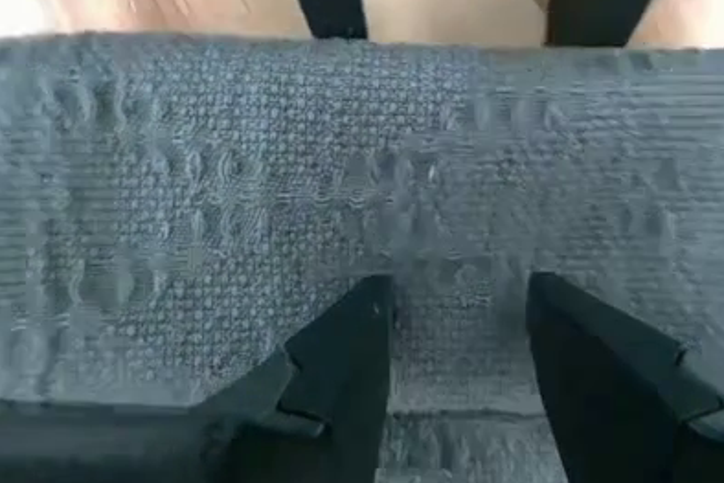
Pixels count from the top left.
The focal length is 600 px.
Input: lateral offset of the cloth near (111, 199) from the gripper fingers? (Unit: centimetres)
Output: left 6.6 centimetres
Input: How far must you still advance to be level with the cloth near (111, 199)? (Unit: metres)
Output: 0.007 metres
